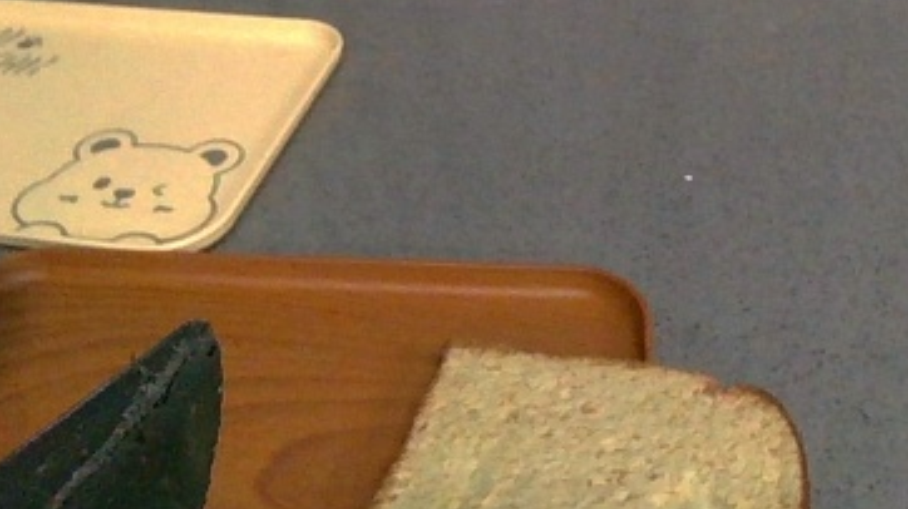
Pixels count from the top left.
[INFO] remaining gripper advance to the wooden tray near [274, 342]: 244 millimetres
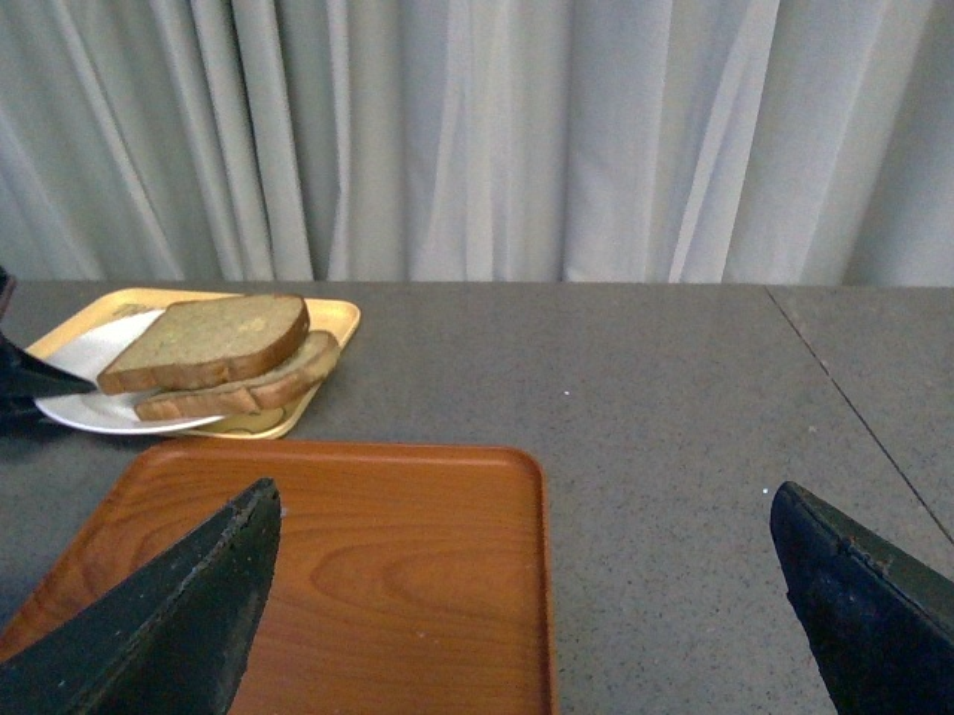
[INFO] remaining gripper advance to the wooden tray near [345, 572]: 174 millimetres
